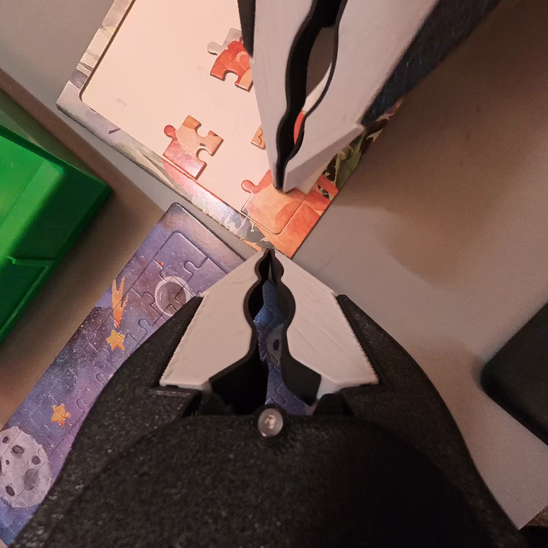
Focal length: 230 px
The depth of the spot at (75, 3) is 17.5 centimeters.
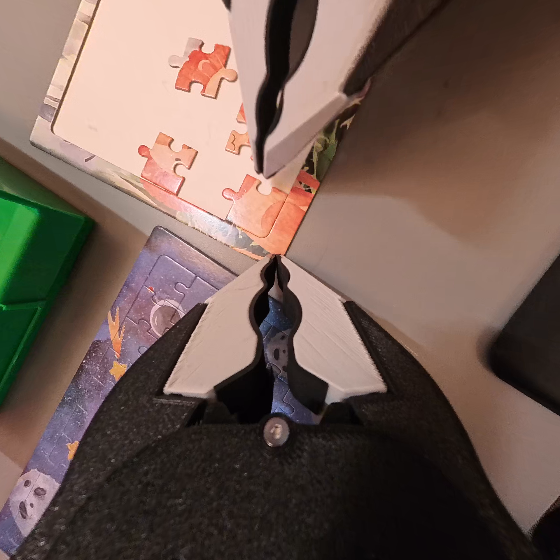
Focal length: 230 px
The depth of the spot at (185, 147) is 16.3 centimeters.
